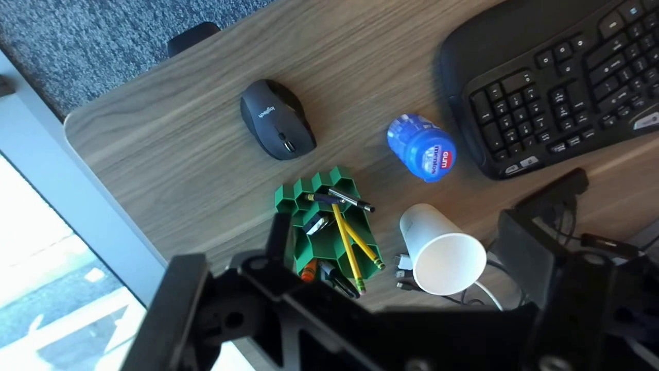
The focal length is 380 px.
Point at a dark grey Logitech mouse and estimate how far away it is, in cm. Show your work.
Location: (278, 119)
Endpoints: (255, 81), (297, 157)
Span in the image = sqrt((297 - 255)^2 + (157 - 81)^2) = 87 px
Actual span ≈ 10.1 cm
Depth = focal length * actual span / span in the image = 380 * 10.1 / 87 = 44.1 cm
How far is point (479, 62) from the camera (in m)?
0.439
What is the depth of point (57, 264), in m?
1.288
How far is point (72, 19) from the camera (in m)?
1.028
